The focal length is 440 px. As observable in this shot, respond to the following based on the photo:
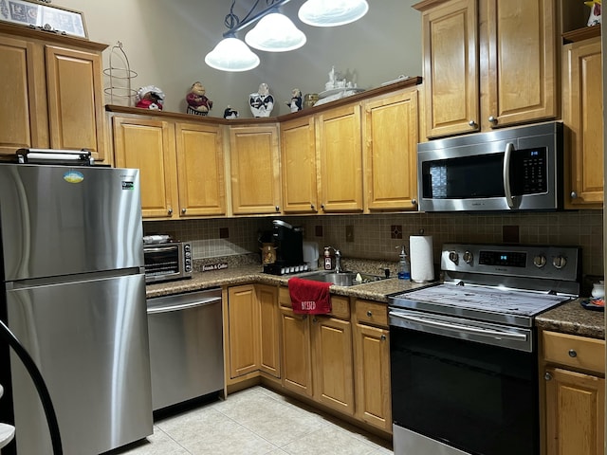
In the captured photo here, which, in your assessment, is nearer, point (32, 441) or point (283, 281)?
point (32, 441)

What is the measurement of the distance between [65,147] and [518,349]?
265 cm

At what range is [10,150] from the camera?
2461mm

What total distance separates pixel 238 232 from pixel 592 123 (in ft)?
9.22

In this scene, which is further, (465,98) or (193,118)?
(193,118)

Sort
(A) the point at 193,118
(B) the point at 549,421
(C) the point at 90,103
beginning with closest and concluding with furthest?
(B) the point at 549,421 < (C) the point at 90,103 < (A) the point at 193,118

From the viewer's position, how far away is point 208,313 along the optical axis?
3123mm

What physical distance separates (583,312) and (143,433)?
2484 millimetres

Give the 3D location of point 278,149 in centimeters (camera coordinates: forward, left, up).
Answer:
(359, 20, 64)

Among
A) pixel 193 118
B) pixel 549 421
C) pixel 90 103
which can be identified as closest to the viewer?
pixel 549 421

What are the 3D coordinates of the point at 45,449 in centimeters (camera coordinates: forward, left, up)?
(235, 138, -118)

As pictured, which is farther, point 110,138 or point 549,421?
point 110,138

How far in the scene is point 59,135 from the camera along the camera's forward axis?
2.61 meters

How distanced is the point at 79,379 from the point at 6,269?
711mm

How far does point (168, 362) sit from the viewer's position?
2939mm

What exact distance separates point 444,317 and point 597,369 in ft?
2.08

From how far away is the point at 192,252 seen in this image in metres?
3.67

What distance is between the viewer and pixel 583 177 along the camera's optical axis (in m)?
1.97

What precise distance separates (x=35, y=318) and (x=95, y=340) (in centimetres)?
34

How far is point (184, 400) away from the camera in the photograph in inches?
119

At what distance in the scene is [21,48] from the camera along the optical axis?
2480 millimetres

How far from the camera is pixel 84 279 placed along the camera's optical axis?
8.03 feet

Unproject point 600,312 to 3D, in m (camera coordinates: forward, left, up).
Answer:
(1.87, -1.26, -0.36)
